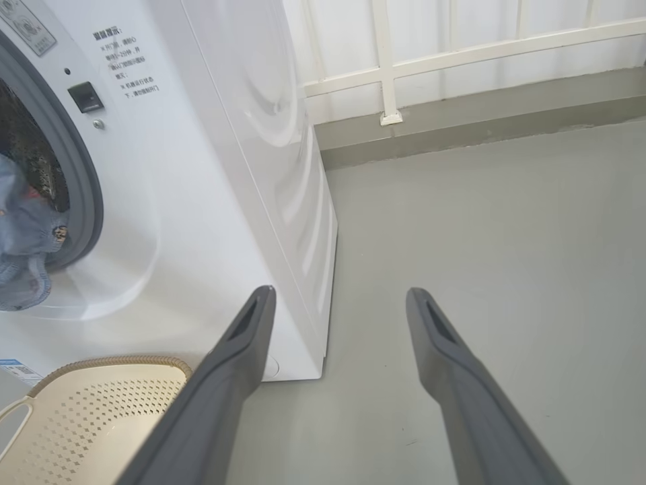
From where this photo was taken, how far away is the white railing at x=509, y=46? 88.2cm
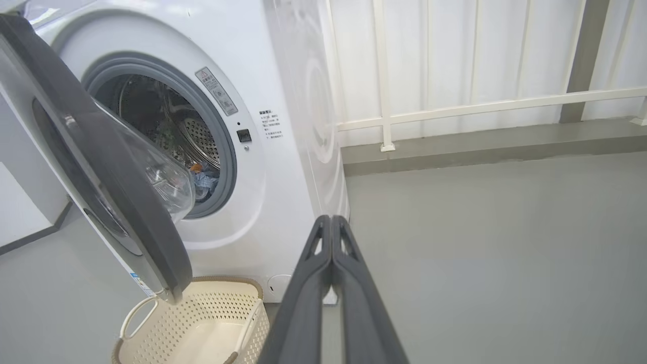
From where this photo was taken, how far away is the spot at pixel x=542, y=197? 78.7cm
